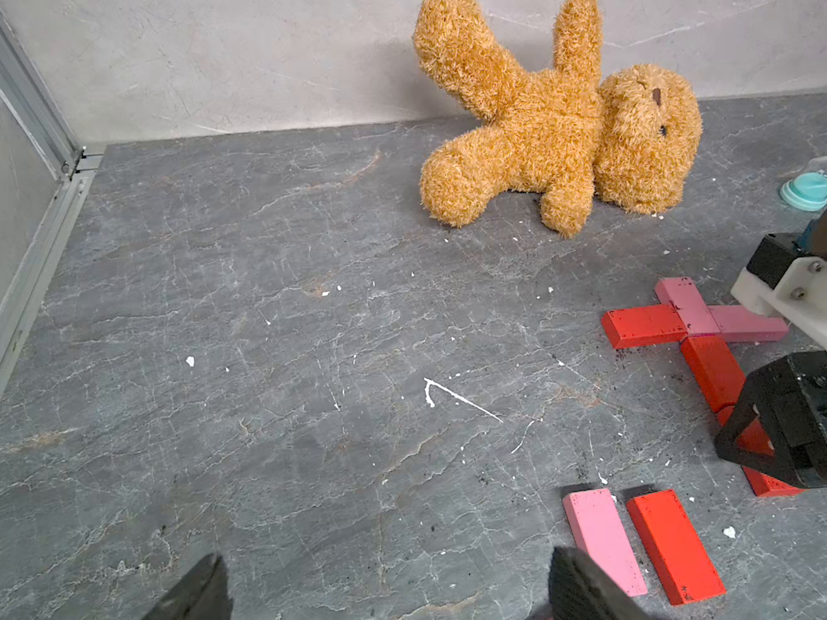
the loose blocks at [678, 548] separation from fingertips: 26 cm
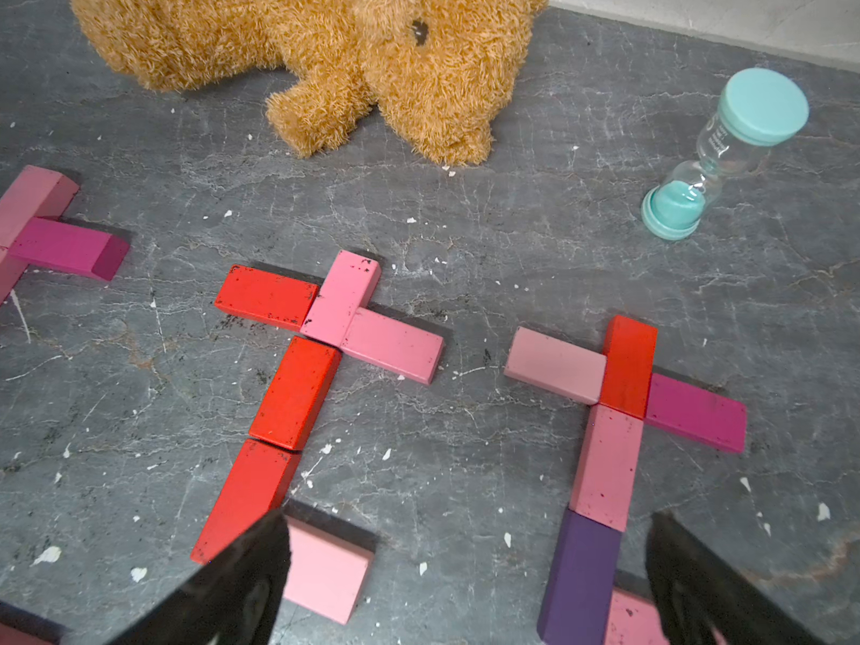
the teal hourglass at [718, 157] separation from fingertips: 24 cm
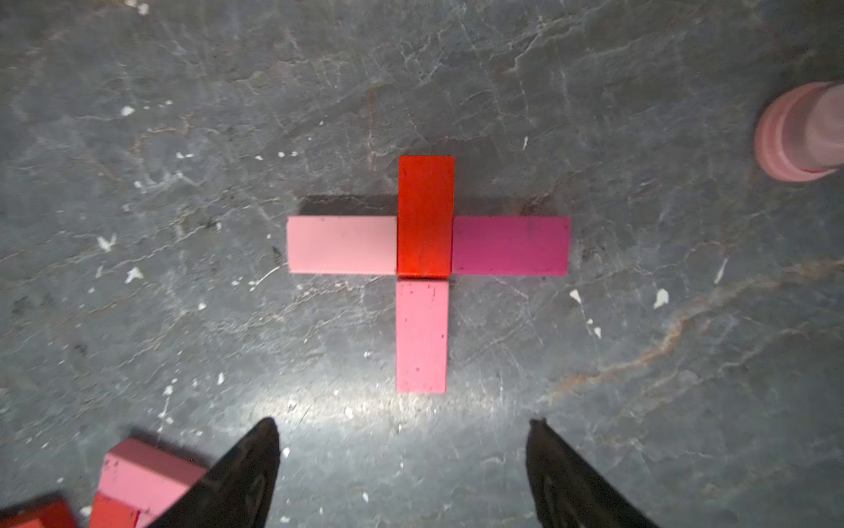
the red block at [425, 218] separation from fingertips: 10 cm
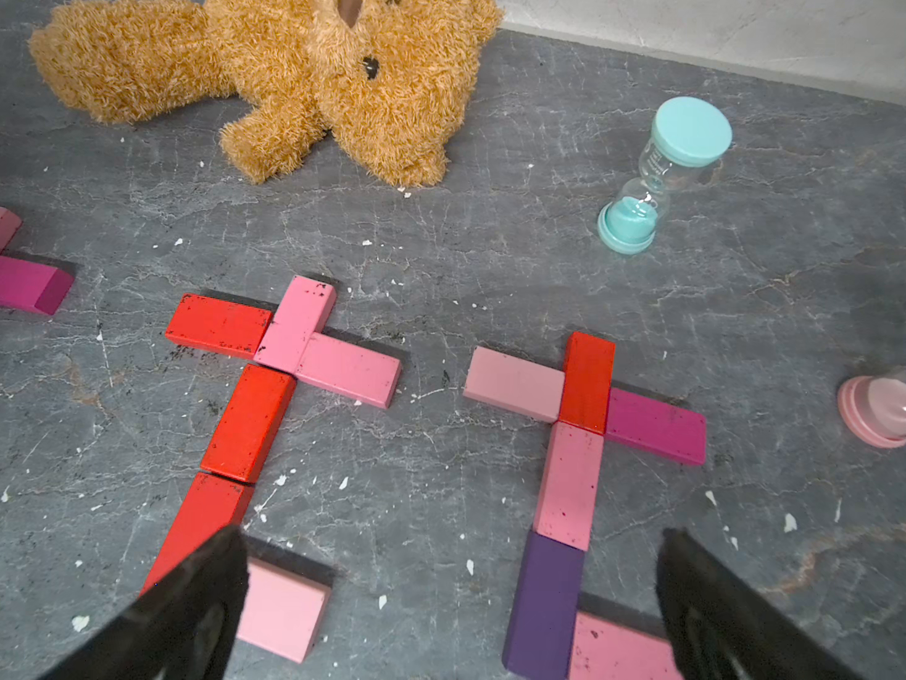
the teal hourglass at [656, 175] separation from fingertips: 25 cm
